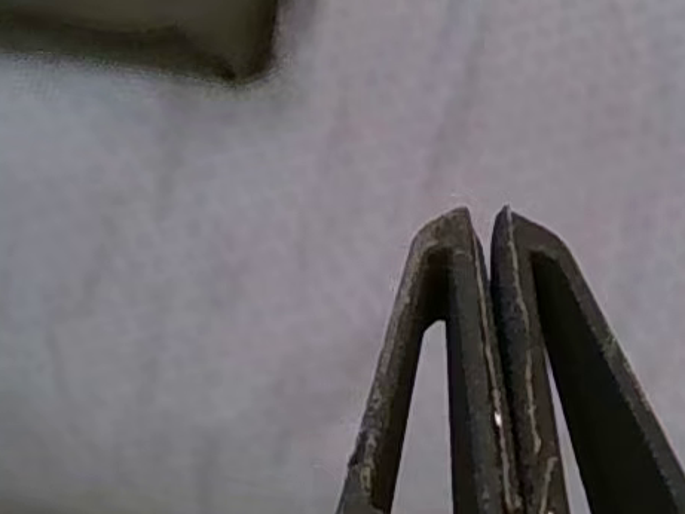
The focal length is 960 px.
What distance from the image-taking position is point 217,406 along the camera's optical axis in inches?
11.26

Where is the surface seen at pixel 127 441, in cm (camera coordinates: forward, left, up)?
(29.7, 6.5, -5.6)

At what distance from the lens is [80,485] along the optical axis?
0.31 metres

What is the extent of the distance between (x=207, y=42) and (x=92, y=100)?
0.134 feet

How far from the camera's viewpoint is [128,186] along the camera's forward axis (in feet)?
0.93

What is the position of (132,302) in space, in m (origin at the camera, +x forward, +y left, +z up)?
(0.283, 0.060, -0.013)

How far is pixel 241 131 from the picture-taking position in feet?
0.94

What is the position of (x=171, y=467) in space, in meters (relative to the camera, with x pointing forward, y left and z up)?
(0.299, 0.052, -0.065)

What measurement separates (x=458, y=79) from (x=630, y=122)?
5.3 centimetres

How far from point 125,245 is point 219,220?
0.092ft

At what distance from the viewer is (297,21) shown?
0.969ft

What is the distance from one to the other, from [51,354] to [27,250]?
3.2cm

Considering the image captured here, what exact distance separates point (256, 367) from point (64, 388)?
6.1 cm

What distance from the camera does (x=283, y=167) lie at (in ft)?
0.93

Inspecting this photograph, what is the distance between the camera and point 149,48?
28.3 centimetres

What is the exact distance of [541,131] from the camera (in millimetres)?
282

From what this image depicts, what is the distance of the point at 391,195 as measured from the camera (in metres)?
0.28

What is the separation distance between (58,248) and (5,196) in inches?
0.86
